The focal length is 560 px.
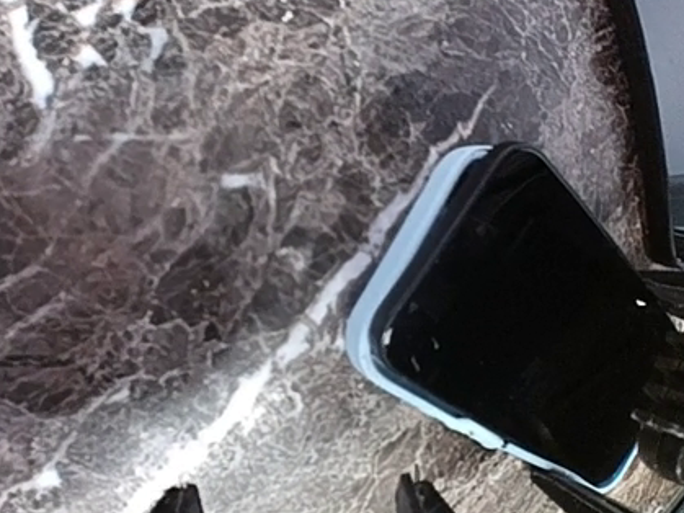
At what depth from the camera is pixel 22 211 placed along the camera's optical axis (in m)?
0.12

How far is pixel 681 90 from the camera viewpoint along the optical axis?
196 millimetres

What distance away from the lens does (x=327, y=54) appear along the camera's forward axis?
0.474 feet

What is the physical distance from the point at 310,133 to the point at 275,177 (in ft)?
0.05

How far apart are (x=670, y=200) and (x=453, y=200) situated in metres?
0.11

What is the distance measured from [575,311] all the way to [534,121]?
2.51 inches

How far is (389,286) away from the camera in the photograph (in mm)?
153

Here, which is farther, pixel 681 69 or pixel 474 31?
pixel 681 69

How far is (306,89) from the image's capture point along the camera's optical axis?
0.469 feet

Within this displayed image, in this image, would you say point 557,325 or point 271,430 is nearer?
point 271,430

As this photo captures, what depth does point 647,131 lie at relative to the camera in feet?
0.64

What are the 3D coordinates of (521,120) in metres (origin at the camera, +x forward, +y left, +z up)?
(0.175, -0.060, 0.044)

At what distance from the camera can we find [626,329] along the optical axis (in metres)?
0.18

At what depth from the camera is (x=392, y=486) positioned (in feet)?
0.56

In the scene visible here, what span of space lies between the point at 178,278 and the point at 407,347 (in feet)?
0.21

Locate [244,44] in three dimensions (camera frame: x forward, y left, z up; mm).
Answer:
(135, 25, 54)

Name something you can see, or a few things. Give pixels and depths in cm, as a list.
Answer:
- black slab (668,80): 19.1 cm

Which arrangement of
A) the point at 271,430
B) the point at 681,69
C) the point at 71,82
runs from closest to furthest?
1. the point at 71,82
2. the point at 271,430
3. the point at 681,69
